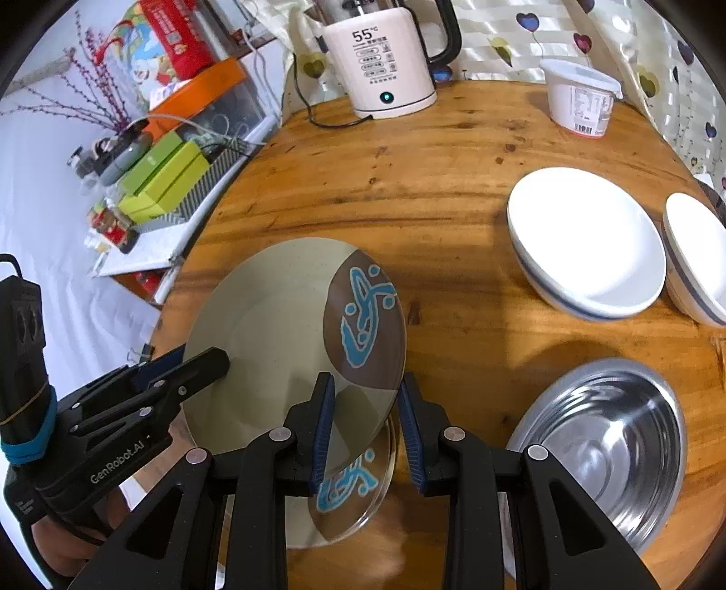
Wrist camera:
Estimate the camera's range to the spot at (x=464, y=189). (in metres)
0.235 m.

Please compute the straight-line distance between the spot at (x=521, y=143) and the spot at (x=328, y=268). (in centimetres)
27.9 cm.

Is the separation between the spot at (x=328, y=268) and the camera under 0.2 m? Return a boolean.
True

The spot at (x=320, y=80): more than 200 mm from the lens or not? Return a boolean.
True

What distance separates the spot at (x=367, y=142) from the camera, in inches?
12.9 in.

